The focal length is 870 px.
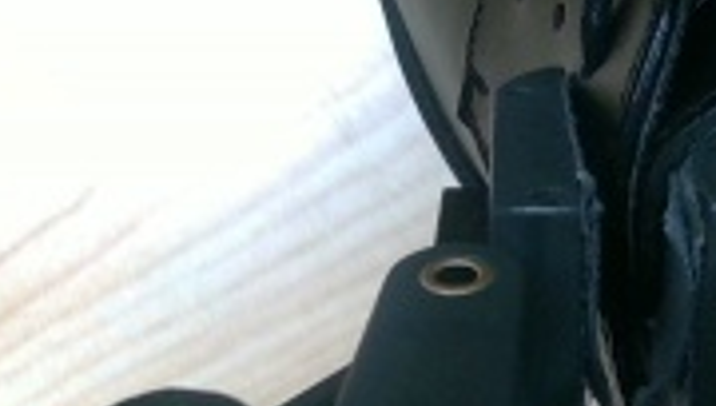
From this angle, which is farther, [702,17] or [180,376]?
[180,376]

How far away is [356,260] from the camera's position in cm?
23.2

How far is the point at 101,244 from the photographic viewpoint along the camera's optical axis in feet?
0.84

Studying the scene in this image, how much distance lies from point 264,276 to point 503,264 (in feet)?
0.55

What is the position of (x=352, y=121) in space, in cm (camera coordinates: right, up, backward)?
(-0.1, 2.2, -23.3)

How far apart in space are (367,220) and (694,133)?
15.0 cm

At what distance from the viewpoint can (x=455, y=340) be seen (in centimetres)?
7.0

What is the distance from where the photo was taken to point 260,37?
243mm

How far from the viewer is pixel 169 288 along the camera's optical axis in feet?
0.82

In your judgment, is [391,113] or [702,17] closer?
[702,17]

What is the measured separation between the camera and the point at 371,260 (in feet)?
0.76

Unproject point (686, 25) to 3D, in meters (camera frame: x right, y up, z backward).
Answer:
(0.036, 0.019, -0.089)

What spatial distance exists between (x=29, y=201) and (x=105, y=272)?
0.102 ft

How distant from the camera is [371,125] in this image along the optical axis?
0.759 feet

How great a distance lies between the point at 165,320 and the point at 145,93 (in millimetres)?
62

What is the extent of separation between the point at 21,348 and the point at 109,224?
0.139 feet

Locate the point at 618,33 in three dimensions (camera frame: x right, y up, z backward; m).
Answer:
(0.031, 0.020, -0.098)

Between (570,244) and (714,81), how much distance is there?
0.077ft

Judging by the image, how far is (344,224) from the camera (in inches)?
9.18

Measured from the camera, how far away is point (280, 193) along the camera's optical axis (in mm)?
240

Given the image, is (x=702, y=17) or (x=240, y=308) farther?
(x=240, y=308)
